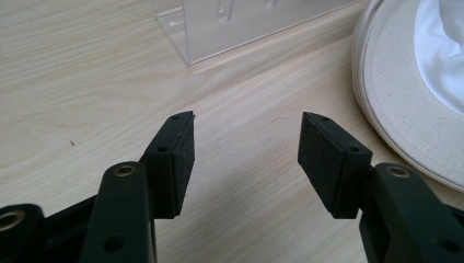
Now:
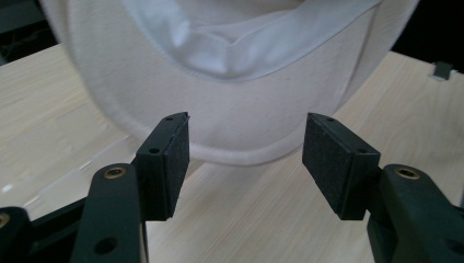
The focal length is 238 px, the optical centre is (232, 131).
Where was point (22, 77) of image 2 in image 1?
out of view
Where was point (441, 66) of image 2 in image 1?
out of view
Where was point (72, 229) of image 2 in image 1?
on the gripper
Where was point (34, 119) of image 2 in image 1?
out of view
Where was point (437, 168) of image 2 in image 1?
out of view
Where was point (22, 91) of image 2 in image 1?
out of view
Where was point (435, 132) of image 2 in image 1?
out of view
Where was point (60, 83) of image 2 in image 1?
out of view
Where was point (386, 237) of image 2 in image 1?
on the gripper
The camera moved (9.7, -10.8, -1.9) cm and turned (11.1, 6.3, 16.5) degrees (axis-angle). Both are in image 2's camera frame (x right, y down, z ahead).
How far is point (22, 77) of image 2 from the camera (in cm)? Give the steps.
Same point in image 1: out of view, so can't triangulate
Estimated depth ≈ 36.0 cm
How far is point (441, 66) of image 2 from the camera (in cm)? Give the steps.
Same point in image 1: out of view, so can't triangulate
Estimated depth ≈ 38.0 cm
